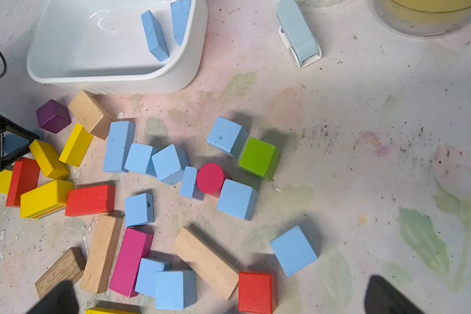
Tell me how much farther the gripper must advance to line up with the white tub at (107, 82). Measure in centimetres. About 28.2 centimeters
lateral delta fingertips to the white tub at (107, 82)
Measure in centimetres. 13.4 centimeters left
